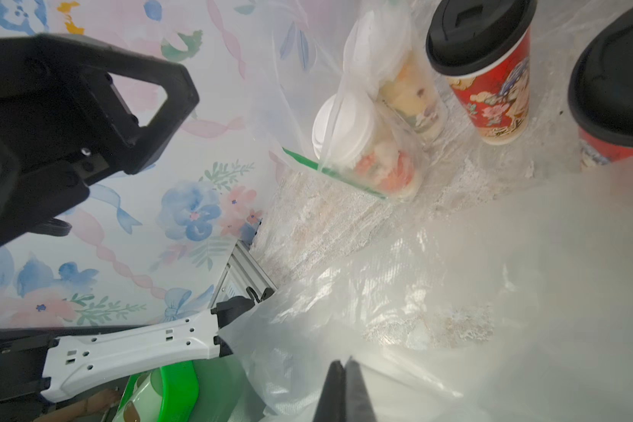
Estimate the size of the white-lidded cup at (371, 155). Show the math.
True size ≈ 18.2 cm
Edge pixels: (321, 107), (413, 196)
Size in the image = √((413 - 321)² + (196 - 107)²) = 128 px
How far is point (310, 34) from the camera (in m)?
0.300
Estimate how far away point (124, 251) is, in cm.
57.0
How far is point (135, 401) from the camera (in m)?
0.650
